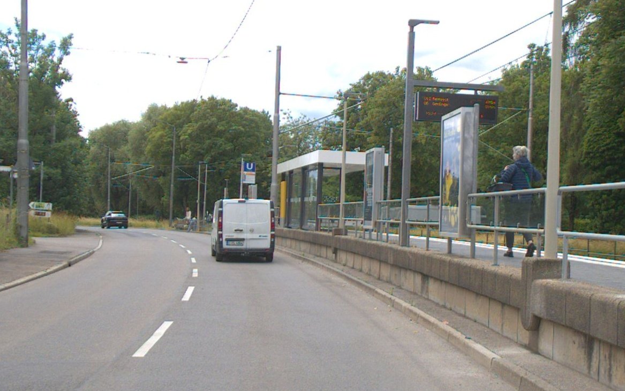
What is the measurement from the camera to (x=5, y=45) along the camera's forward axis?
5397 centimetres

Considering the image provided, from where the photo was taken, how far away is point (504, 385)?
315 inches

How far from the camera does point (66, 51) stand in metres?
54.4

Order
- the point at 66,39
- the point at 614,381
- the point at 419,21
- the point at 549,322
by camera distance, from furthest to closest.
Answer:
the point at 66,39 > the point at 419,21 > the point at 549,322 > the point at 614,381

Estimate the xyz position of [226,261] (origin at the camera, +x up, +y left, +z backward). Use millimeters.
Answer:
(-2062, 2791, -28263)

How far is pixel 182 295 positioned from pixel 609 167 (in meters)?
30.7

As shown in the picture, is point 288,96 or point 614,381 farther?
point 288,96

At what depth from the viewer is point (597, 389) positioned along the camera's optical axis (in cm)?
695

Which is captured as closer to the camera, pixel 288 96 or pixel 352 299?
pixel 352 299

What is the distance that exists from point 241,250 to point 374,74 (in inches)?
2113

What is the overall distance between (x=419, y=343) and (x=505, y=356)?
188cm

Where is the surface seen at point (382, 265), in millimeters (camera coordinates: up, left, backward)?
(-1497, -1552, -19257)

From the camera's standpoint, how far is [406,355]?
31.5ft

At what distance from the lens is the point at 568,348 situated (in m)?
8.15

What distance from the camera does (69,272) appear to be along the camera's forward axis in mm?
23182

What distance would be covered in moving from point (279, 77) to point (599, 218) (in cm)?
1716

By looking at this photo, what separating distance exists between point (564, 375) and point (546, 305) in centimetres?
104

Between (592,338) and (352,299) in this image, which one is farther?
(352,299)

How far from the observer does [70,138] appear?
190 ft

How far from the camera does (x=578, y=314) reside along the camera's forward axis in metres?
7.70

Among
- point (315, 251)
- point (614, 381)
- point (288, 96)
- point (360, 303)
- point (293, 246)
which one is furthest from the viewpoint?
point (288, 96)

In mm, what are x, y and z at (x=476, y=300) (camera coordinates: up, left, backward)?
(-1344, -2208, -11567)

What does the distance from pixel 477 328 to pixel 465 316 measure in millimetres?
1283
